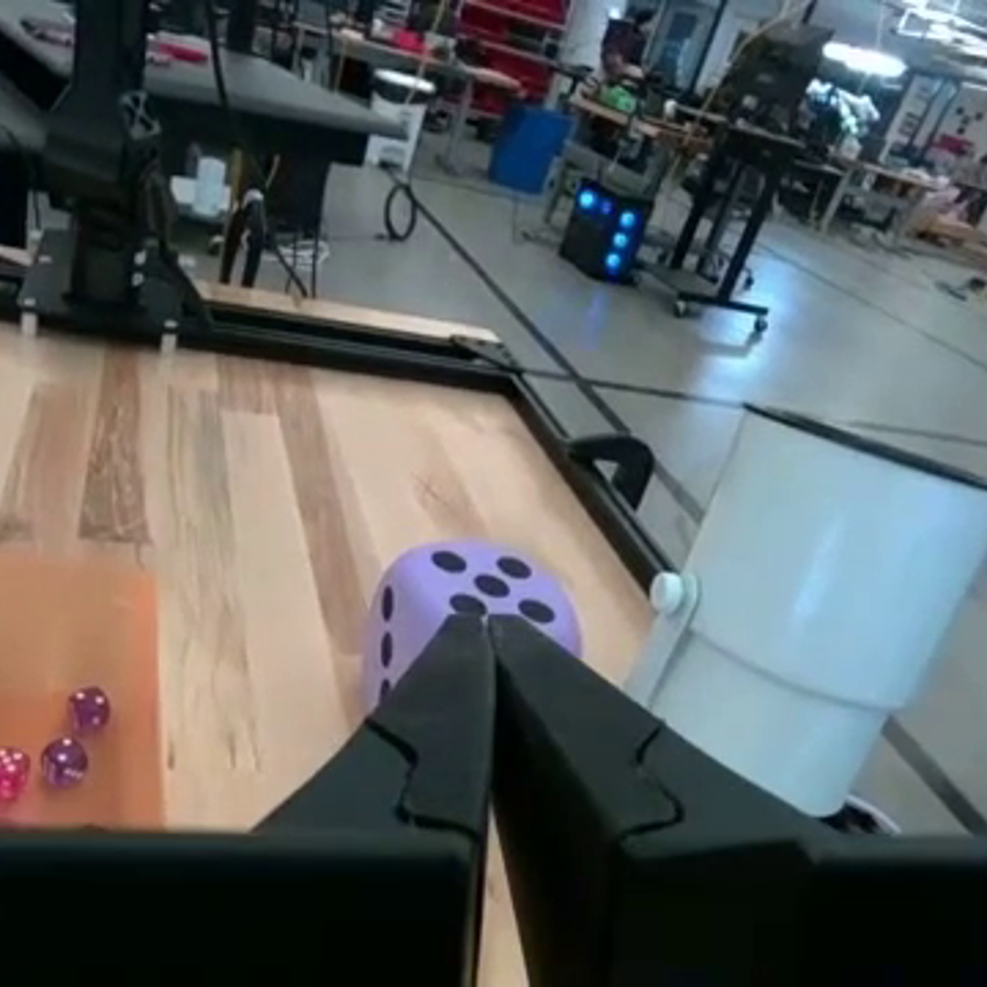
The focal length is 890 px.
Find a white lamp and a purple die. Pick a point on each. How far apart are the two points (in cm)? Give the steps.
White lamp: at (848, 533), depth ~ 33.2 cm
Purple die: at (451, 577), depth ~ 40.4 cm
Difference in the image plane ~ 14.7 cm
Depth difference = 40.4 - 33.2 = 7.2 cm
Distance = sqrt(difference in the image plane**2 + depth difference**2) = sqrt(14.7**2 + 7.2**2) = 16.4 cm
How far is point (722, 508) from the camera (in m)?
0.37
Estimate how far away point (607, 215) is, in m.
4.74
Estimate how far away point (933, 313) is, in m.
5.43
